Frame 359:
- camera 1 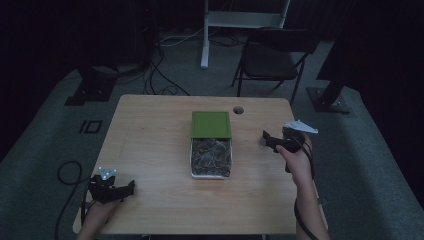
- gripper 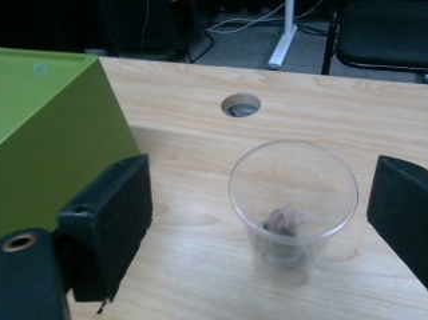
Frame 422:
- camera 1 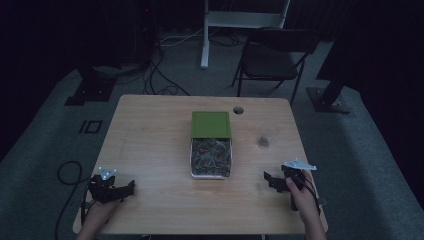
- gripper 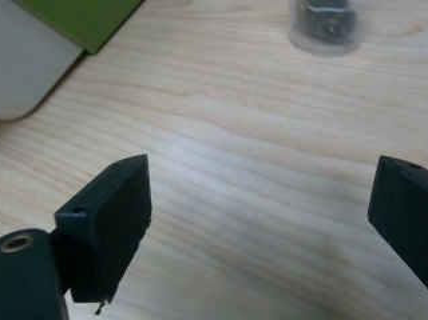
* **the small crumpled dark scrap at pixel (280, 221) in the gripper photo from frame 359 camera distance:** 20 centimeters
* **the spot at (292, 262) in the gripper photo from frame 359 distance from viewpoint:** 16 centimeters
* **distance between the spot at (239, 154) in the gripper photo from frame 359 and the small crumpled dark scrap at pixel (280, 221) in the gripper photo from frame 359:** 12 centimeters
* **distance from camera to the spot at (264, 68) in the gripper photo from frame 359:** 151 centimeters
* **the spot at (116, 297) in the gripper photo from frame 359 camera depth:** 22 centimeters
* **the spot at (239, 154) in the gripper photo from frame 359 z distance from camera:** 31 centimeters
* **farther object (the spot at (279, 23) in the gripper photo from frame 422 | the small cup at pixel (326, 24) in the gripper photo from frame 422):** The spot at (279, 23) in the gripper photo from frame 422
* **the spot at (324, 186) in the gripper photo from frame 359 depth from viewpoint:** 18 centimeters
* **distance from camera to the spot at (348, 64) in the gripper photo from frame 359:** 76 centimeters
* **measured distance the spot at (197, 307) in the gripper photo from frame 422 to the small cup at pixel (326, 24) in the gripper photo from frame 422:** 16 centimeters
